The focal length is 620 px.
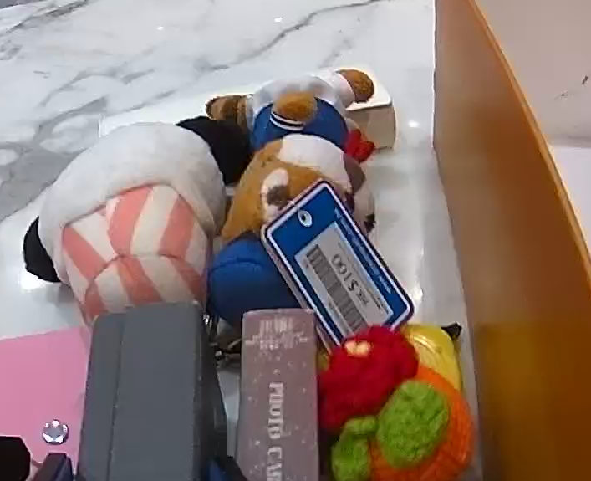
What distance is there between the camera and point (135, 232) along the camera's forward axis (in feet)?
0.707

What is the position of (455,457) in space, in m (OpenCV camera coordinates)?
(0.051, 0.063, 0.178)

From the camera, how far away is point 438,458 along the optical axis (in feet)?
0.573

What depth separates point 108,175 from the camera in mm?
232

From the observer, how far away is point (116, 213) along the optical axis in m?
0.221

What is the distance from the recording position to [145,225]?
0.218 m

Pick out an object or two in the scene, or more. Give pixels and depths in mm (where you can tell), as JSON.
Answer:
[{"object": "crochet fruit", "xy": [394, 412]}, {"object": "grey box", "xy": [144, 428], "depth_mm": 129}, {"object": "orange box", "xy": [537, 294]}, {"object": "wallet", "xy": [10, 387]}]

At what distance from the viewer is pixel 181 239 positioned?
21.9 centimetres

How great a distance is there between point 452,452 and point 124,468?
0.335 ft

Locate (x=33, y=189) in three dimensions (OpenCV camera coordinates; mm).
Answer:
(-162, -35, 368)

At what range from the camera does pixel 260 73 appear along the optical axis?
43.4 cm

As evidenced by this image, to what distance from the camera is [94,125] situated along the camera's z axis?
408 mm
